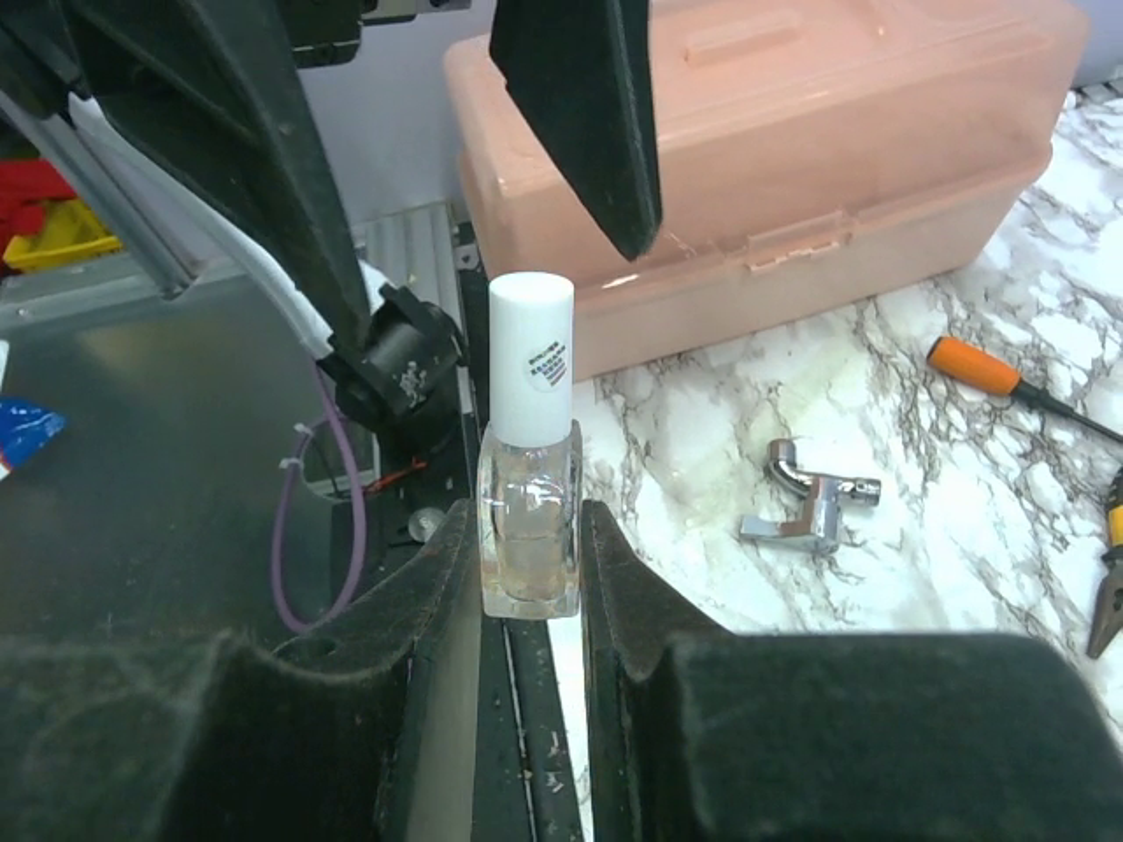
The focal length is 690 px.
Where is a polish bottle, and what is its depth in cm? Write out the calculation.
Pixel: (529, 495)
Edge pixels: (481, 445), (579, 445)
Apparent size = 579 − 481 = 98 px
Real size ≈ 1.9 cm
Depth = focal length × real size ÷ apparent size = 690 × 1.9 ÷ 98 = 13.4 cm
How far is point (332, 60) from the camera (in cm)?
16.8
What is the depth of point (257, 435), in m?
0.600
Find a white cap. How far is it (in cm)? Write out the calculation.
Pixel: (529, 302)
Edge pixels: (531, 272), (531, 446)
Apparent size = 446 − 272 = 174 px
Real size ≈ 3.2 cm
Depth = focal length × real size ÷ apparent size = 690 × 3.2 ÷ 174 = 12.7 cm
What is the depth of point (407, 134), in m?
0.670
